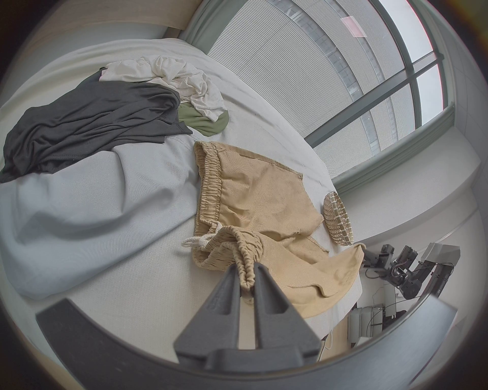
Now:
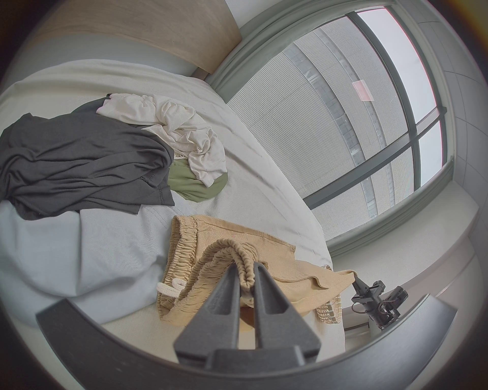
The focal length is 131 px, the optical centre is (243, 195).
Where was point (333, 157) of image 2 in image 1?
[329, 93]
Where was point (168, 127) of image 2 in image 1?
[167, 78]
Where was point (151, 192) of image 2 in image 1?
[170, 127]
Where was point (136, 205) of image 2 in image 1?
[161, 136]
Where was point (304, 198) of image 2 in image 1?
[304, 137]
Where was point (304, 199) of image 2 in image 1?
[305, 138]
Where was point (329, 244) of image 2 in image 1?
[334, 182]
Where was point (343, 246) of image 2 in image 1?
[347, 183]
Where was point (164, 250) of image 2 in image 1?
[193, 168]
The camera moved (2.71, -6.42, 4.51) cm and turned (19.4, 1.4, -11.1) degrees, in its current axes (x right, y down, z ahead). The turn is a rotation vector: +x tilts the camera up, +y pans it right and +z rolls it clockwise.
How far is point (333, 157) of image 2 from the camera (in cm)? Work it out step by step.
In image 1: (329, 93)
Lens distortion: too large to triangulate
Estimated depth ≈ 111.3 cm
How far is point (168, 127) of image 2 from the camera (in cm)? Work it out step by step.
In image 1: (167, 78)
Lens distortion: too large to triangulate
Estimated depth ≈ 23.1 cm
